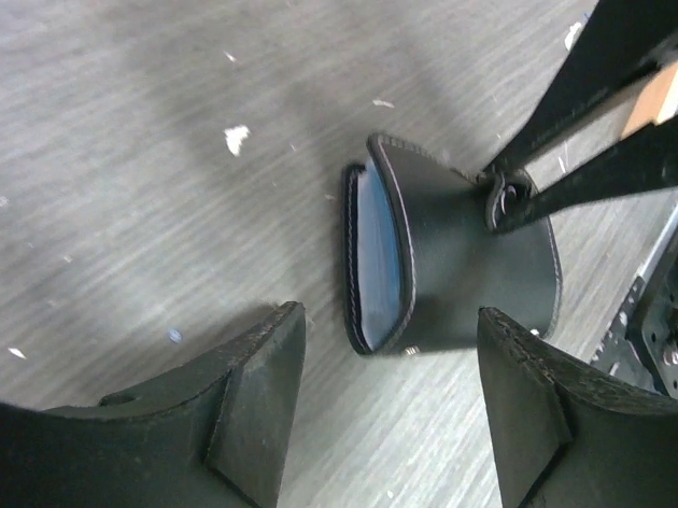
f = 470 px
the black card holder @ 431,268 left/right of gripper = right
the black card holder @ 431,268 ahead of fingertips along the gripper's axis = 0.9 cm
